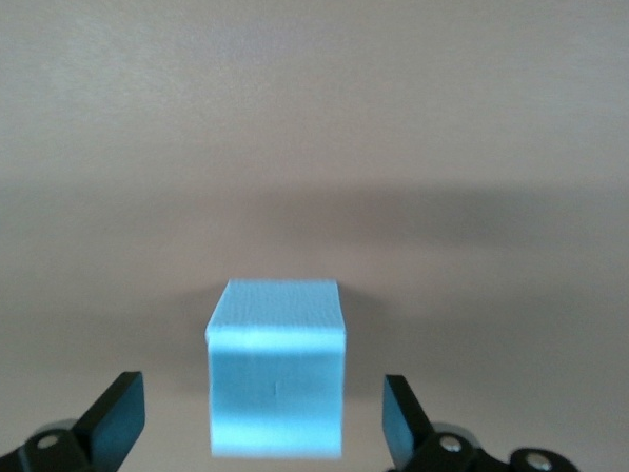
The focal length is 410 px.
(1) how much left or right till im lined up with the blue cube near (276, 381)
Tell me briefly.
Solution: That's 0.4 centimetres right.
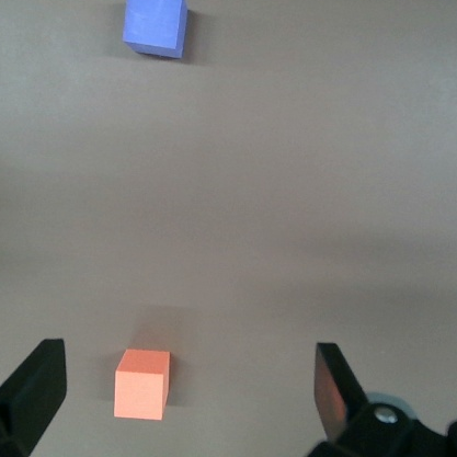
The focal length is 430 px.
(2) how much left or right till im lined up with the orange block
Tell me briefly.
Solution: That's 8.4 centimetres left.
